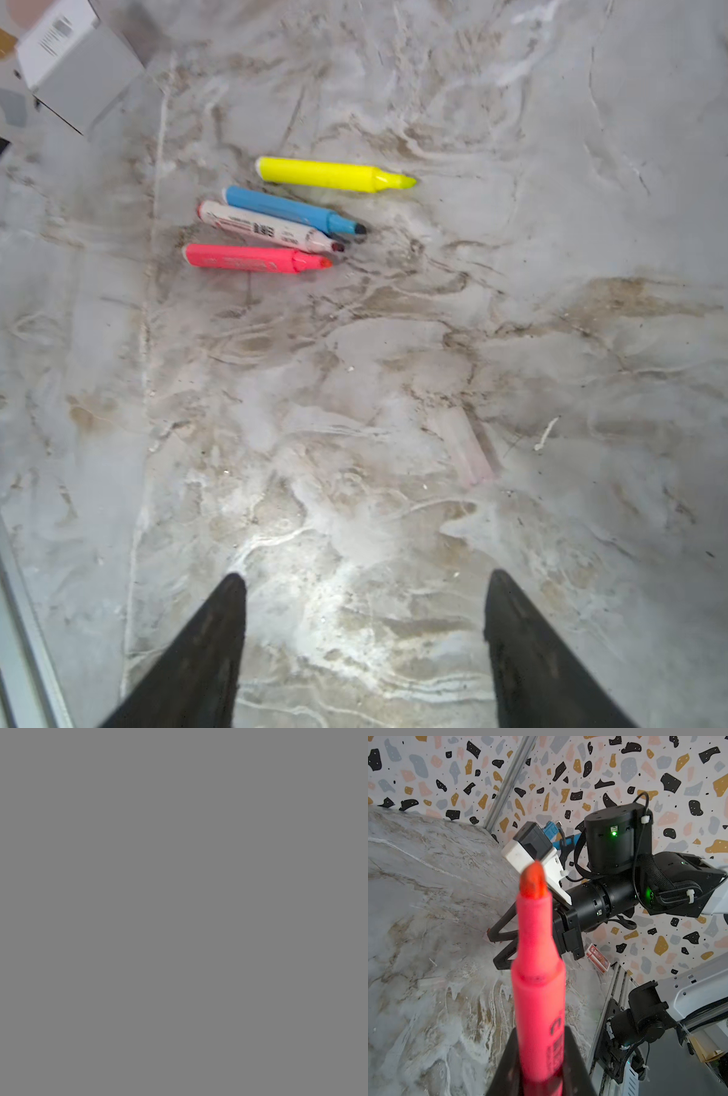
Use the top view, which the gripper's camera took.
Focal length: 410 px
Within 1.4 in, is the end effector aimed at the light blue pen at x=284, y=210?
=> No
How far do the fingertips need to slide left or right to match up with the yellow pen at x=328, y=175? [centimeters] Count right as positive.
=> -2.8
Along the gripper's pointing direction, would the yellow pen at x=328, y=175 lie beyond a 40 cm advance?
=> No
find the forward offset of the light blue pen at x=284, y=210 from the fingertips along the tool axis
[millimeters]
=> 227
